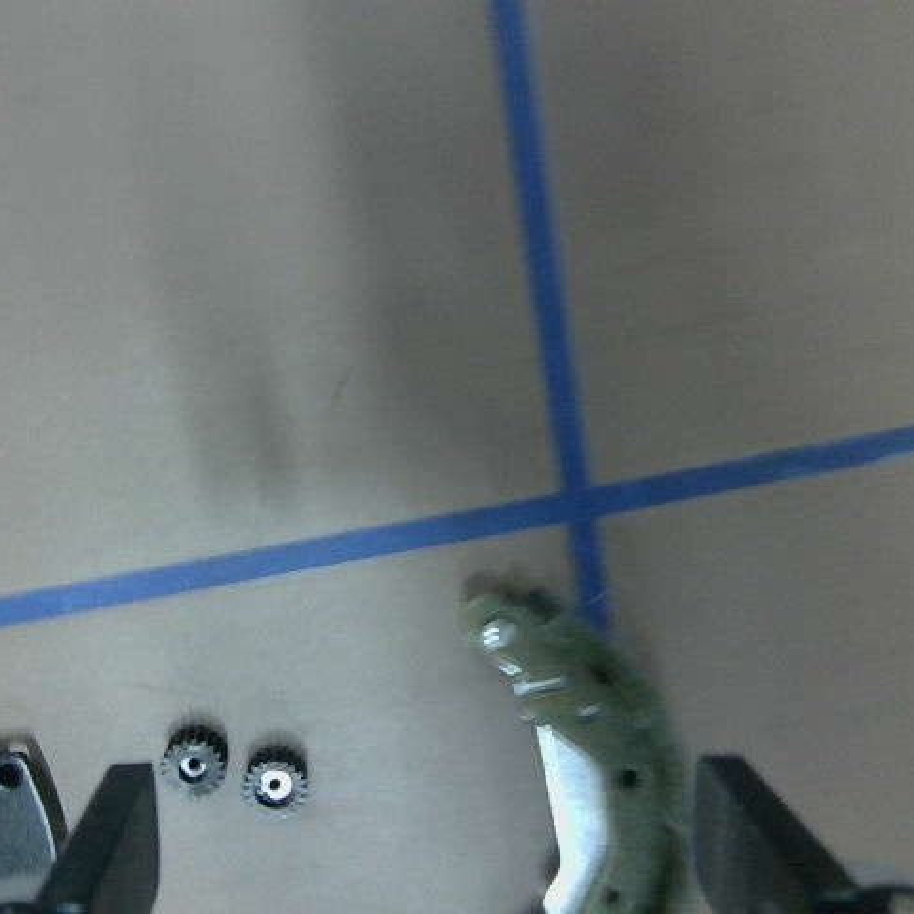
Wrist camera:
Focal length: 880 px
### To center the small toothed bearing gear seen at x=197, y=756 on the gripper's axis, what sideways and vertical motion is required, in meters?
0.063 left, 0.052 down

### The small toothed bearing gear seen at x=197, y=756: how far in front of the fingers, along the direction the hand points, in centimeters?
11.9

